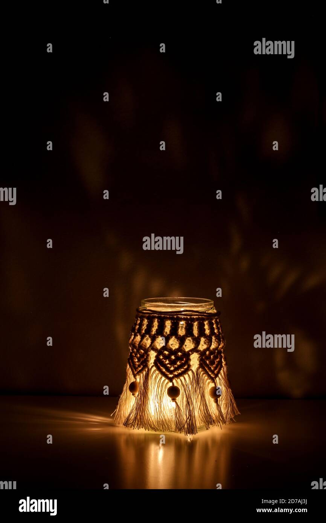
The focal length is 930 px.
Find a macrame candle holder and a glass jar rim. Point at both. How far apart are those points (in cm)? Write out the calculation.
Macrame candle holder: pixel (176, 368), depth ~ 86.3 cm
Glass jar rim: pixel (177, 304), depth ~ 89.9 cm
Gap across the image ~ 5.8 cm
Depth gap = 89.9 - 86.3 = 3.6 cm
Total distance = sqrt(gap across the image**2 + depth gap**2) = sqrt(5.8**2 + 3.6**2) = 6.8 cm
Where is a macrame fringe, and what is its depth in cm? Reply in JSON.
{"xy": [178, 410], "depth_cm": 86.7}
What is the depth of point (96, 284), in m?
1.000
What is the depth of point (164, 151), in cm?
99.1
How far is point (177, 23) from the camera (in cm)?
99.0
